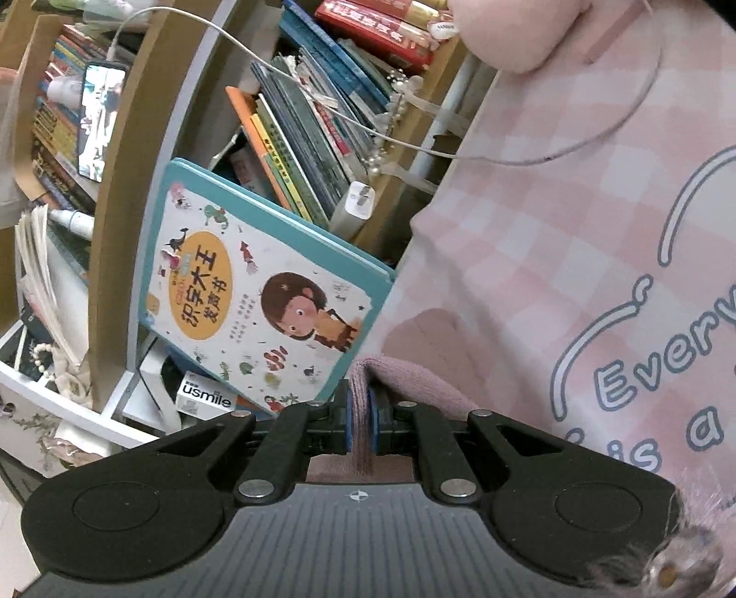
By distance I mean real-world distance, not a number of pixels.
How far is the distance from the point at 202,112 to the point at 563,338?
20.35 inches

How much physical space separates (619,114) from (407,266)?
0.208 metres

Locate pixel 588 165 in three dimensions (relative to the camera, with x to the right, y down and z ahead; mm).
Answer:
(113, -68, 128)

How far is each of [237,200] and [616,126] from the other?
1.030 ft

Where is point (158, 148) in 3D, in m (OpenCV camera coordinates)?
(-0.253, -0.202, 0.353)

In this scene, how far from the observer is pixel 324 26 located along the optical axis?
0.289m

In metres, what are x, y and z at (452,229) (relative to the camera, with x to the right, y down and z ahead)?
(0.069, -0.055, 0.232)

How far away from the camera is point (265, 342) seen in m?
0.371

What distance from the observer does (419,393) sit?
11.5 centimetres

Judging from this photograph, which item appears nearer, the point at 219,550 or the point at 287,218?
the point at 219,550

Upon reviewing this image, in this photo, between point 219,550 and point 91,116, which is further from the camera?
point 91,116

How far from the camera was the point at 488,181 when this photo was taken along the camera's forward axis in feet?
0.703

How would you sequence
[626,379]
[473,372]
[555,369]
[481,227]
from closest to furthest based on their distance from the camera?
[626,379] < [555,369] < [473,372] < [481,227]

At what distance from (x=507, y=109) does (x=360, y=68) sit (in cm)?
19.3

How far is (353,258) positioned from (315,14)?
28.2 cm

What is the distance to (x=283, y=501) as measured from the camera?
52 mm

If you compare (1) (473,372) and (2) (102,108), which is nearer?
(1) (473,372)

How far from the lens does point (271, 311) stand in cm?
35.3

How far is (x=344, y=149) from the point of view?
0.361 meters

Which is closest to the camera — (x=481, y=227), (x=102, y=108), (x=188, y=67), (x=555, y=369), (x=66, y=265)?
(x=555, y=369)

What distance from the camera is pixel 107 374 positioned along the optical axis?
434 millimetres

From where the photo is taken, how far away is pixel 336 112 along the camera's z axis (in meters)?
0.332

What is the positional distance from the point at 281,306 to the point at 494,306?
236 mm
